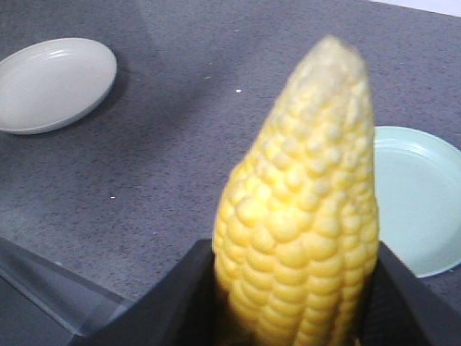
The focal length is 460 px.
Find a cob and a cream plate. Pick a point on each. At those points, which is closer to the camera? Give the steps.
Cob: pixel (295, 238), depth: about 9.3 cm
Cream plate: pixel (433, 197), depth: about 51.5 cm
Comparison: 9.3 < 51.5
Closer: cob
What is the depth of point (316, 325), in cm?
10.0
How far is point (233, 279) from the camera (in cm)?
10.0
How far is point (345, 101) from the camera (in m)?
0.090
